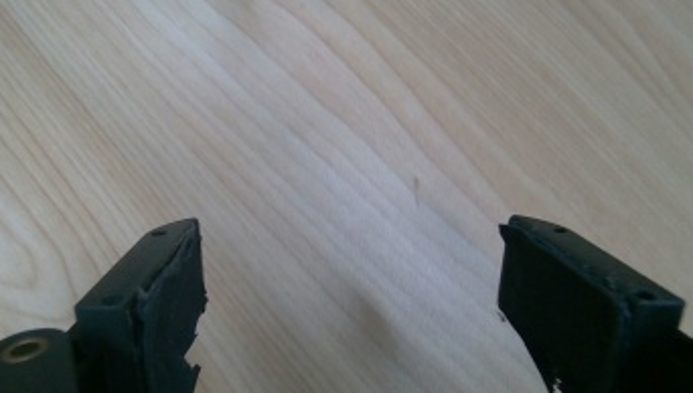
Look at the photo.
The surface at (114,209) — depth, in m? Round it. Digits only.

0.12

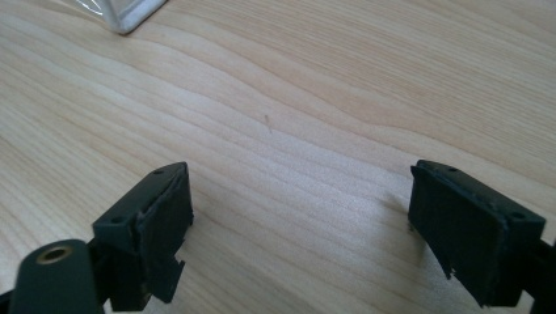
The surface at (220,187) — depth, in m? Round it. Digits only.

0.11

